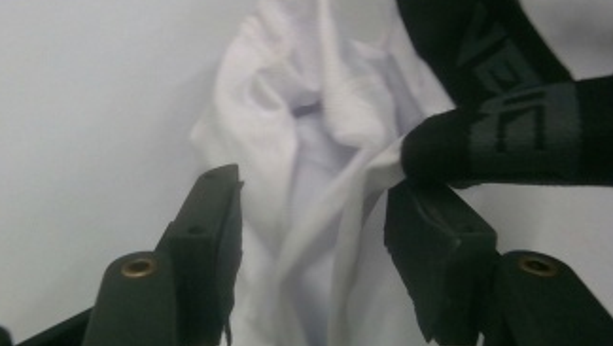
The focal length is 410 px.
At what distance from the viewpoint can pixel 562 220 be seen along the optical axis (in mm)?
212

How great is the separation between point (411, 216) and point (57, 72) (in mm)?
237

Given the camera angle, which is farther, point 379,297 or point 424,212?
point 379,297

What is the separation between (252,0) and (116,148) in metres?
0.162

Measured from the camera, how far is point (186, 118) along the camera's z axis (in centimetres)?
22.5

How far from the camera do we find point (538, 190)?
0.222 meters

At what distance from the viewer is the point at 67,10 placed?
0.273 meters

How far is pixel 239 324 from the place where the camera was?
15.7 cm

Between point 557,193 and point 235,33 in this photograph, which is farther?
point 235,33

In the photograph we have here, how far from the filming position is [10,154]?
0.196 meters

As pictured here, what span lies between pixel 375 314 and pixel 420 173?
3.88 inches

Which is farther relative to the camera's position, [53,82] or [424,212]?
[53,82]

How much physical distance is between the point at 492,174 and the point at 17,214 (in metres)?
0.195

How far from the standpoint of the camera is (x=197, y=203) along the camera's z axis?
0.274 feet

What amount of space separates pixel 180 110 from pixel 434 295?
18.7 cm

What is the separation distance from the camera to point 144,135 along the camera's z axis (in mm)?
214

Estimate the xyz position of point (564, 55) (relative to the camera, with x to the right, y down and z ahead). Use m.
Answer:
(0.180, -0.082, 0.300)

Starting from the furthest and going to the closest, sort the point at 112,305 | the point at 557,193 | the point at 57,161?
the point at 557,193
the point at 57,161
the point at 112,305

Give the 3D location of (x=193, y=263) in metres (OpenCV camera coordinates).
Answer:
(-0.020, 0.016, 0.072)

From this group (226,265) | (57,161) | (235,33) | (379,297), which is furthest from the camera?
(235,33)

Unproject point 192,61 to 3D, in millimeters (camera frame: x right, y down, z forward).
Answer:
(-73, -71, 254)

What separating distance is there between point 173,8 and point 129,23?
0.034 meters

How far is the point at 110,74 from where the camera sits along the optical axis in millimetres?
239
